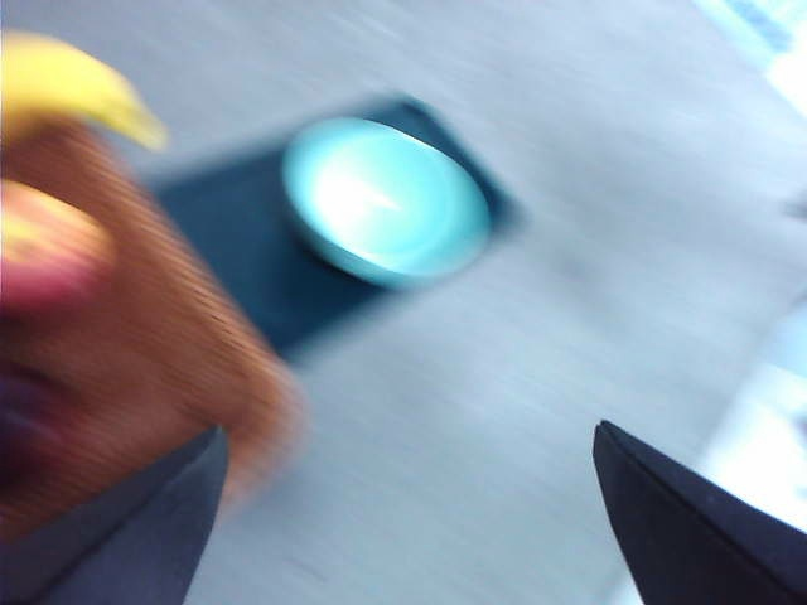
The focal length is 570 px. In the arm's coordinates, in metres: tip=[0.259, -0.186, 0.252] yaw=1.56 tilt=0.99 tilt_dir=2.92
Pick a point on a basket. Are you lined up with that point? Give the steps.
Basket: pixel (139, 366)
Going straight down, the gripper lands at: (282, 596)
Gap right in the image ~ -0.097 m
Gap up in the image ~ 0.111 m
Image right, in the arm's axes = (cos(yaw), sin(yaw)) = (cos(1.56), sin(1.56)) = (0.011, 1.000)
Image up, in the arm's axes = (-sin(yaw), cos(yaw)) = (-1.000, 0.011)
Move = gap right * image right + gap up * image up = -0.097 * (0.011, 1.000) + 0.111 * (-1.000, 0.011) = (-0.112, -0.096) m
Target = tip + move = (0.259, -0.186) + (-0.112, -0.096) = (0.147, -0.282) m
Length of the move = sqrt((-0.112)**2 + (-0.096)**2) = 0.148 m
Lined up (within 0.02 m)? 0.148 >= 0.02, so no
